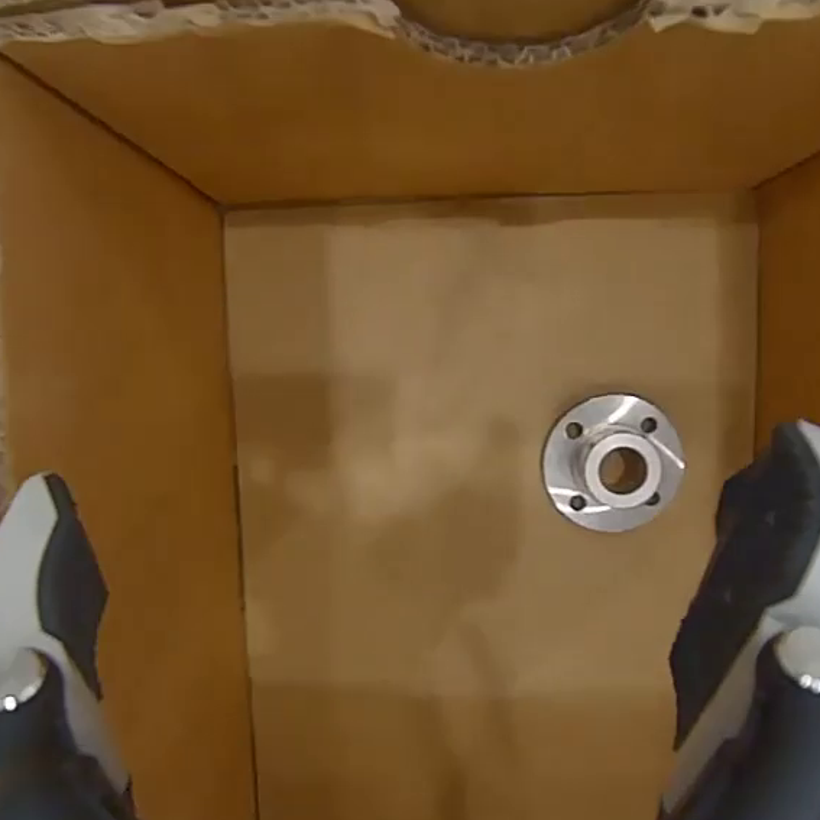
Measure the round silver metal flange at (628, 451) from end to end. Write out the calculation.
Actual size ≈ 5.6 cm
Edges: (553, 502), (670, 424)
Size in pixels = √((670 − 553)² + (502 − 424)²) = 141 px
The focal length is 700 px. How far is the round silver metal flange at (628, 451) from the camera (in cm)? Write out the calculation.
Depth = focal length × actual size / size in pixels = 700 × 5.6 / 141 = 27.8 cm
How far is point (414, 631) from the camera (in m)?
0.300
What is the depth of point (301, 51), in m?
0.146
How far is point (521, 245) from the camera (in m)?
0.276
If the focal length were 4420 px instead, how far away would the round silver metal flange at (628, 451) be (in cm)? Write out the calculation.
Depth = focal length × actual size / size in pixels = 4420 × 5.6 / 141 = 175.5 cm
